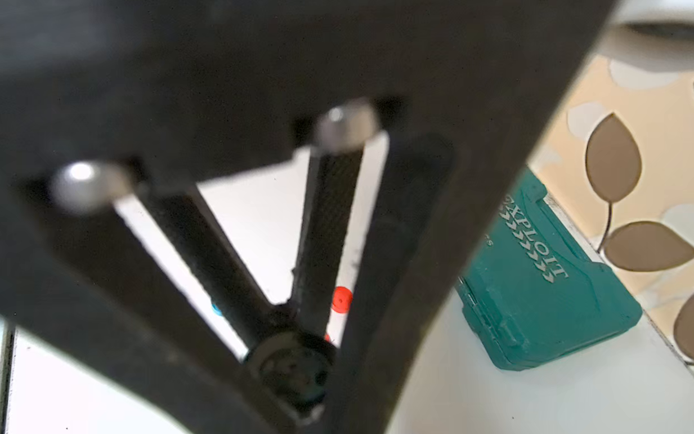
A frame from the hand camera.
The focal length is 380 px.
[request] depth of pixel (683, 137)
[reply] From where the picture was taken, pixel (683, 137) is about 54.0 cm away.
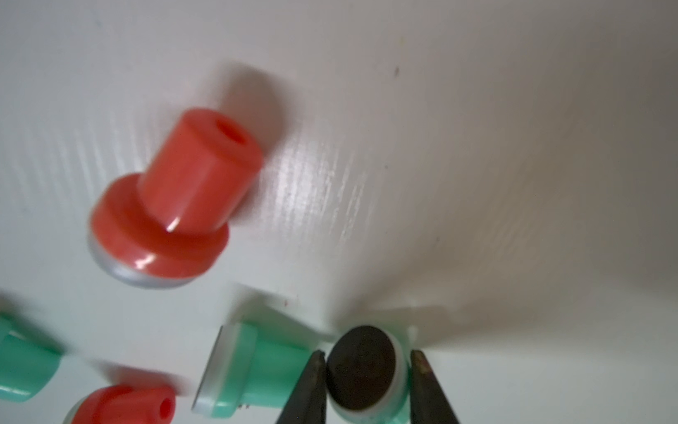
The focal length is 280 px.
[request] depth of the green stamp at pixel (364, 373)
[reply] From where the picture was taken, the green stamp at pixel (364, 373) is about 8.8 cm away.
